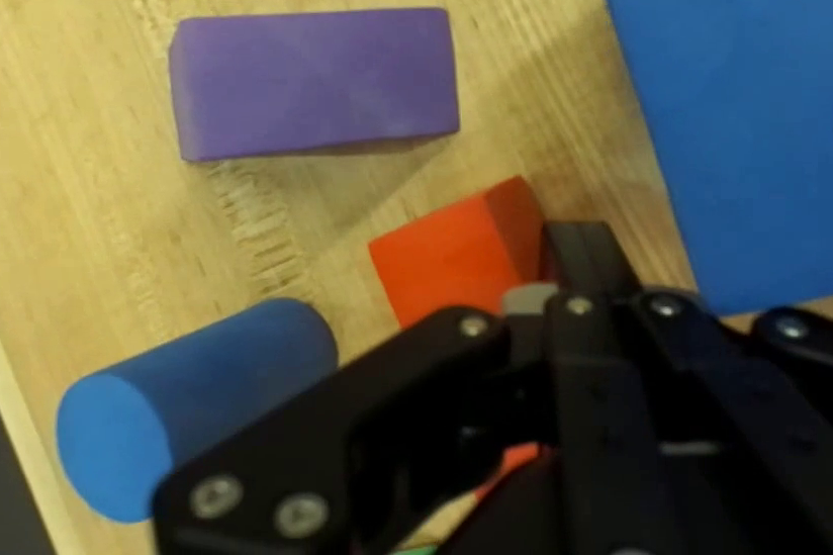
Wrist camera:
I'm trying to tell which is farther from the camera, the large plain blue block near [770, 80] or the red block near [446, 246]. Of the large plain blue block near [770, 80] and the red block near [446, 246], the more distant from the viewpoint is the red block.
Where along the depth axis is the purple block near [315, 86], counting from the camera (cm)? Measured from the camera, the purple block near [315, 86] is 20.1 cm away.
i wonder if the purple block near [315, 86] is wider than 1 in Yes
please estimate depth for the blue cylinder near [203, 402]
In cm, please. The range from the camera to the blue cylinder near [203, 402] is 18.8 cm.
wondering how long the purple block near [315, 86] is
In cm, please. Tip to tip, the purple block near [315, 86] measures about 7.8 cm.
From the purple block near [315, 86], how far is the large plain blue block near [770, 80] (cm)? A straight line from the purple block near [315, 86] to the large plain blue block near [770, 80] would be 11.9 cm long.
